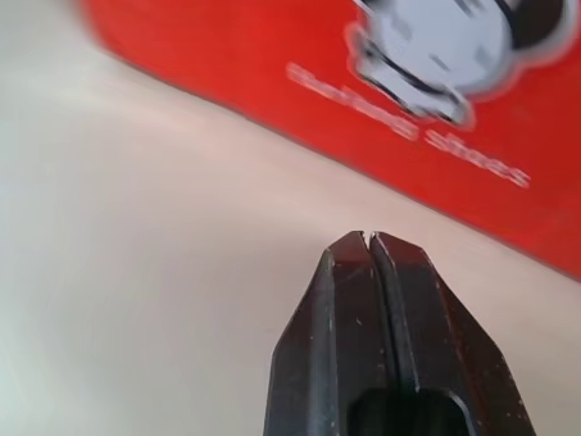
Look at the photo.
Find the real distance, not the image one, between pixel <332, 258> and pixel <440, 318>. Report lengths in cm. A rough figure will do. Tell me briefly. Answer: About 2 cm.
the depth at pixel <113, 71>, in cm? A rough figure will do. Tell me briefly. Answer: Close to 15 cm.
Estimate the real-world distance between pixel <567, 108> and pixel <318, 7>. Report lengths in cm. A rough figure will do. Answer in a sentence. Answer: It comes to 5 cm.
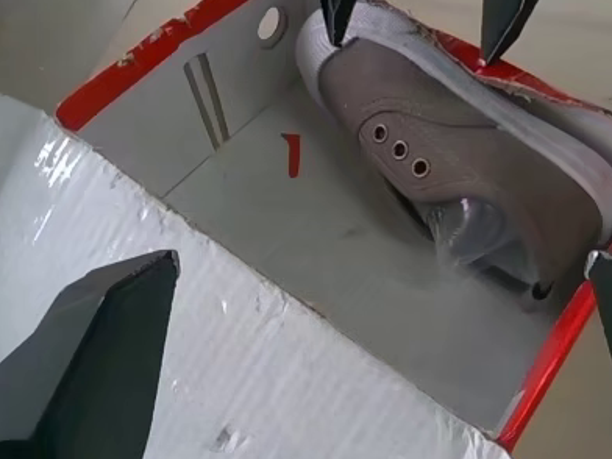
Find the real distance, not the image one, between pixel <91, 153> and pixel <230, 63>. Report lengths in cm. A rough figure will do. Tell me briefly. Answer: About 10 cm.
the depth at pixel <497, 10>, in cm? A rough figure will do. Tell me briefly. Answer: Close to 25 cm.
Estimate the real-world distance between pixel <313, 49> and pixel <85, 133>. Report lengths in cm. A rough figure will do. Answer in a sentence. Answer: It comes to 10 cm.
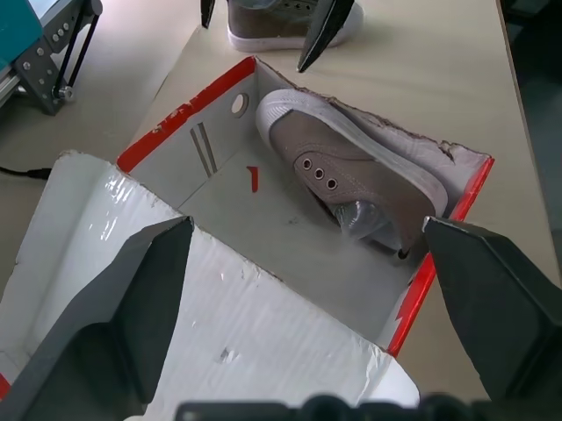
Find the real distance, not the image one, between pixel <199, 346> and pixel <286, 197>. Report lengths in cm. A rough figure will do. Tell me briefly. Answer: About 15 cm.
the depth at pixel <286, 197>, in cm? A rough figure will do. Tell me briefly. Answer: Close to 29 cm.
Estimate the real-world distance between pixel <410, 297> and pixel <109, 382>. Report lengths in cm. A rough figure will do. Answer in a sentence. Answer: It comes to 14 cm.
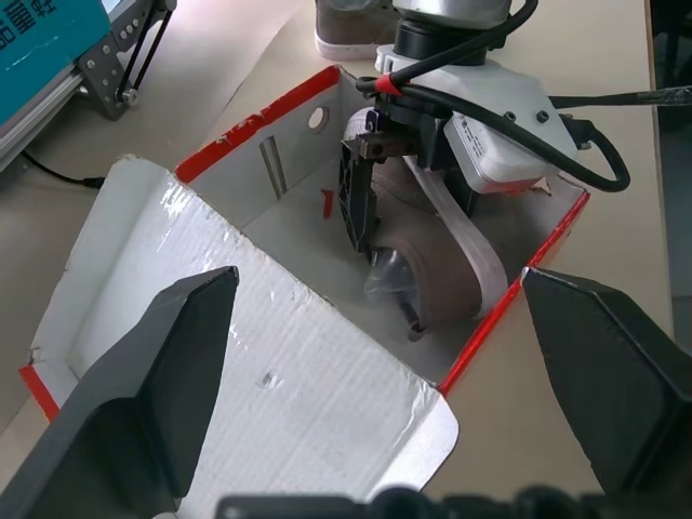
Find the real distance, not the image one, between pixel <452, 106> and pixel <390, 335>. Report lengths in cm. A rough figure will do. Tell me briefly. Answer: About 14 cm.
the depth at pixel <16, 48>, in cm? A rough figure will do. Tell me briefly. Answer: Close to 30 cm.
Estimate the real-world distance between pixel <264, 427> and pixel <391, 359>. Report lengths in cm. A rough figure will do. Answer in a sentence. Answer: It comes to 7 cm.
